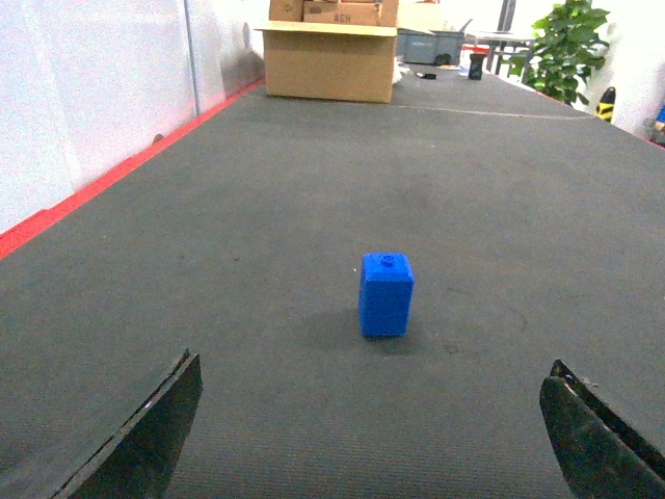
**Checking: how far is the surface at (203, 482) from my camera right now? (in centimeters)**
29.4

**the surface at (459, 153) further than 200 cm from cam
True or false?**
False.

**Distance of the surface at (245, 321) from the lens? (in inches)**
17.2

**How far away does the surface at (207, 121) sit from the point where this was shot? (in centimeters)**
117.4

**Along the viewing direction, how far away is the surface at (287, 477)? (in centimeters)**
29.9

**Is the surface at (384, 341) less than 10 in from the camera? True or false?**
False.

